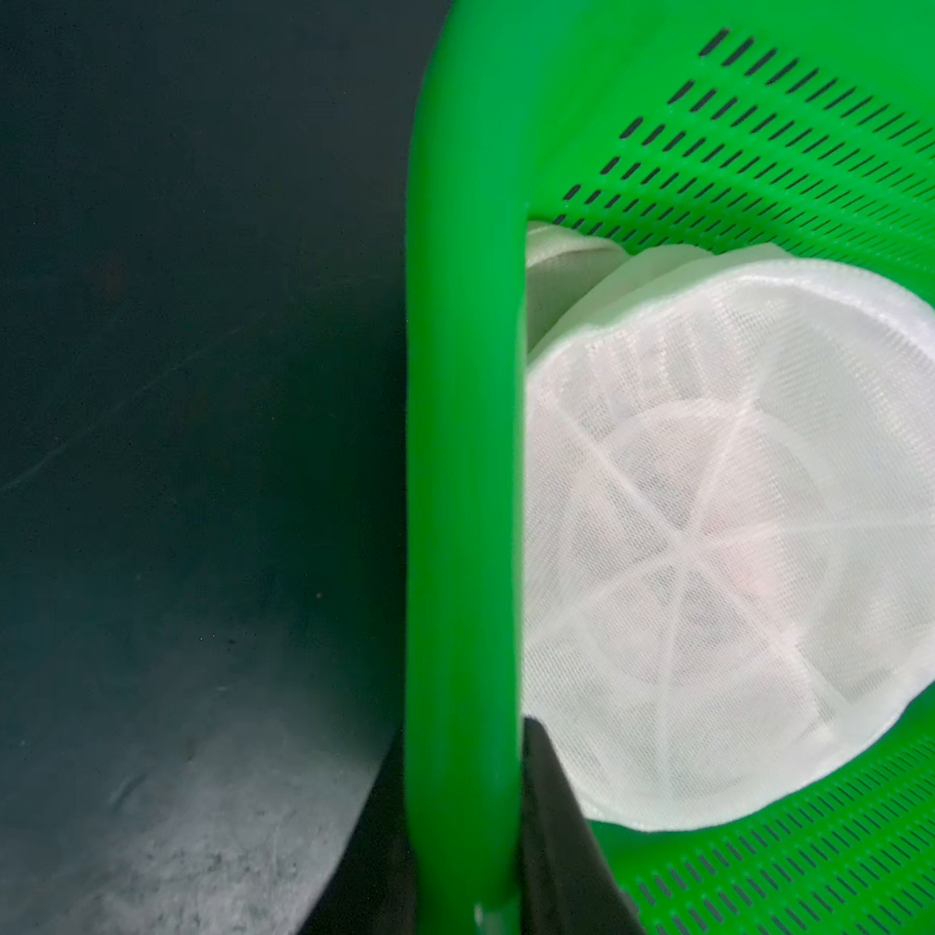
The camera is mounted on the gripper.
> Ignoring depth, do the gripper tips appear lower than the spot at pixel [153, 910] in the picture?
No.
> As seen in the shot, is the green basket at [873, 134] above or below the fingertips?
Above.
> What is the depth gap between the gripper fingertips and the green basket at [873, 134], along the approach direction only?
8.2 cm.
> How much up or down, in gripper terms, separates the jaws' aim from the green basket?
9.5 cm up.
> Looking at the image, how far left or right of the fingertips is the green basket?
9.7 cm right.
